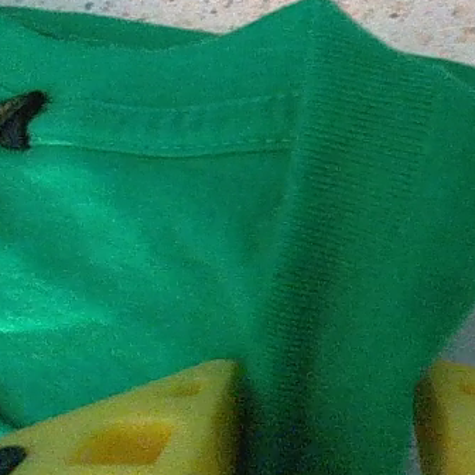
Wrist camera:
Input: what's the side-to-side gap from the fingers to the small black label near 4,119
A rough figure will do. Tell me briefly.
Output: Something like 8 cm left.
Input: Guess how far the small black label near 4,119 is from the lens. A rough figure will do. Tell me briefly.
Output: Close to 14 cm.
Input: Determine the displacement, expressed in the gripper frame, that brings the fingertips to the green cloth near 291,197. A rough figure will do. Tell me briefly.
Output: Travel 1 cm left, 3 cm up and 2 cm forward.
